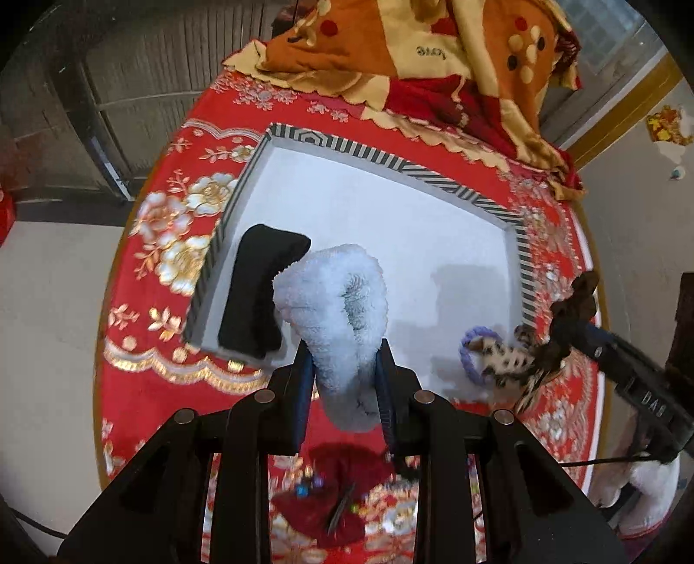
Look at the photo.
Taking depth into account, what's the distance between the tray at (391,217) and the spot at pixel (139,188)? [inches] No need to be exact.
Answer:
The distance from the tray at (391,217) to the spot at pixel (139,188) is 50 in.
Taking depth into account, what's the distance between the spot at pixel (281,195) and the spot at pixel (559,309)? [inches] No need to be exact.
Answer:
The distance from the spot at pixel (281,195) to the spot at pixel (559,309) is 10 in.
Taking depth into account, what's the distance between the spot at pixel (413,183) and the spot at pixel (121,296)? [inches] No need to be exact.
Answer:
The distance from the spot at pixel (413,183) to the spot at pixel (121,296) is 13 in.
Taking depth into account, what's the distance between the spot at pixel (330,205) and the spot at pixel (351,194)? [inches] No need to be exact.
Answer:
The distance from the spot at pixel (330,205) to the spot at pixel (351,194) is 1 in.
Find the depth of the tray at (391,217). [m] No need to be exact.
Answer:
The tray at (391,217) sits 0.27 m from the camera.
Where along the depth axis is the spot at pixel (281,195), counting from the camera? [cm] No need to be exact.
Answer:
The distance from the camera to the spot at pixel (281,195) is 25 cm.
